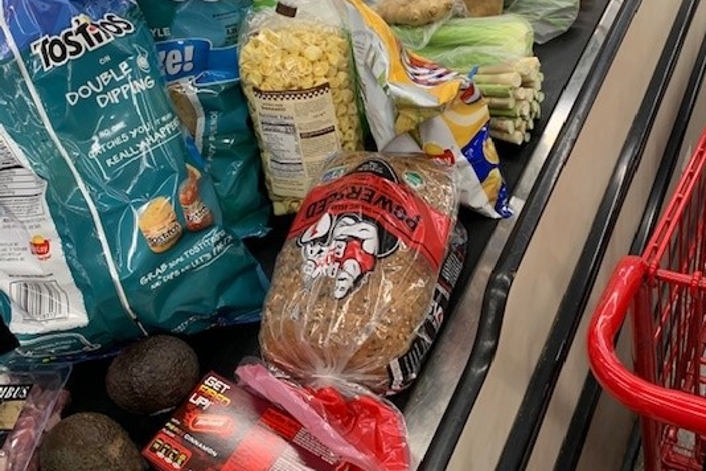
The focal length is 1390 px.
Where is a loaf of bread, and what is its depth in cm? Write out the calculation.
Position in the image: (360, 269)
Endpoints: (307, 380), (415, 155)
Span in pixels = sqrt((415 - 307)**2 + (380 - 155)**2) = 250 px
Real span ~ 21.6 cm
Distance = focal length * real span / span in pixels = 1390 * 21.6 / 250 = 120.1 cm
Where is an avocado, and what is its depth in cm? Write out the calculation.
Position in the image: (152, 375)
Endpoints: (107, 393), (196, 356)
Span in pixels = sqrt((196 - 107)**2 + (393 - 356)**2) = 96 px
Real span ~ 8.3 cm
Distance = focal length * real span / span in pixels = 1390 * 8.3 / 96 = 120.2 cm
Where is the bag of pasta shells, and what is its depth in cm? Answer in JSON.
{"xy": [296, 76], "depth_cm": 128.2}
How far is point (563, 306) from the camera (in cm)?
157.2
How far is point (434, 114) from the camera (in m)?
1.279
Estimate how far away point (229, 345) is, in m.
1.284
